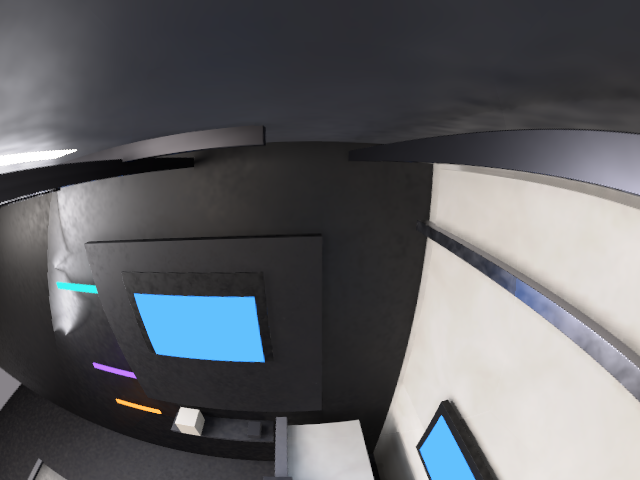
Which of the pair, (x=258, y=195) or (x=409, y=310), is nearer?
(x=258, y=195)

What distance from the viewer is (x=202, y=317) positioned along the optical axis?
4.213ft

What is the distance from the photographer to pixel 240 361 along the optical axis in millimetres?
1419

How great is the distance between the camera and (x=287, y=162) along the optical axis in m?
1.145

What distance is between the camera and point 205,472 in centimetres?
171.4

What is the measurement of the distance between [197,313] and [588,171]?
155.5 cm

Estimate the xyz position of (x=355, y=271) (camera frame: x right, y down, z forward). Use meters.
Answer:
(0.192, 0.171, 1.349)

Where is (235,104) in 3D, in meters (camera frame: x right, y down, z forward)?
(-0.132, -0.211, 0.338)

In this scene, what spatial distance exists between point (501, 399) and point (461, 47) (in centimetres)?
89.7

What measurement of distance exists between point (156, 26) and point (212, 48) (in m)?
0.057

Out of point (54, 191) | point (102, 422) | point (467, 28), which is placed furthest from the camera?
point (102, 422)

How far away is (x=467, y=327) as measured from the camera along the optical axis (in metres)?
0.785

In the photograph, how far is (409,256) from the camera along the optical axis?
1.354 meters

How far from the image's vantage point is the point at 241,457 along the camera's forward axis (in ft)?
6.410

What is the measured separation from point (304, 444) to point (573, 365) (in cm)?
172.2

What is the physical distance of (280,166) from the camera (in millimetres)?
1148

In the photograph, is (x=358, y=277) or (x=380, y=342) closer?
(x=358, y=277)

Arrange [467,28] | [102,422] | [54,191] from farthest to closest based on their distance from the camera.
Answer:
[102,422], [54,191], [467,28]

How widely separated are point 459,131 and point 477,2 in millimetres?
535

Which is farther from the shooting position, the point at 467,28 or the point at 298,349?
the point at 298,349

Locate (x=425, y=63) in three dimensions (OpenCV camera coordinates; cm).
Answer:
(9.5, -15.9, 17.4)

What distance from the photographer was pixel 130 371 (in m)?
1.470

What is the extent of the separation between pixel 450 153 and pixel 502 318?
572mm
